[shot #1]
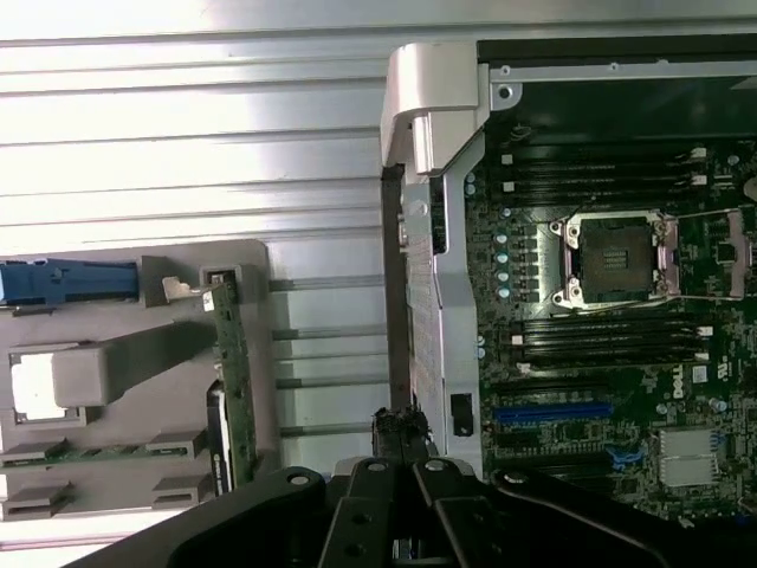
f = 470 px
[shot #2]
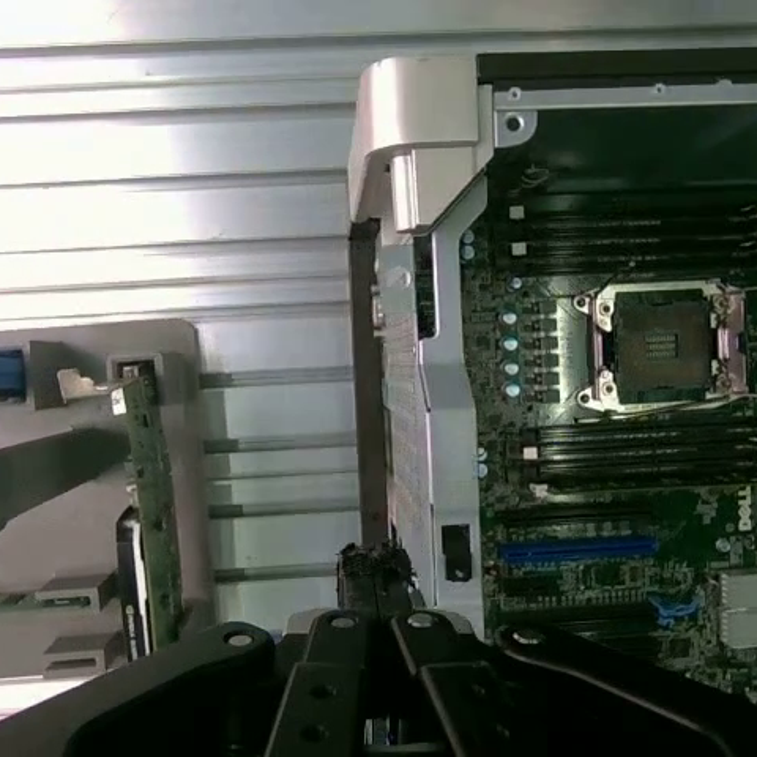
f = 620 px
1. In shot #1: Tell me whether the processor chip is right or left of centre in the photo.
right
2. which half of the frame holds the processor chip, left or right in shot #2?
right
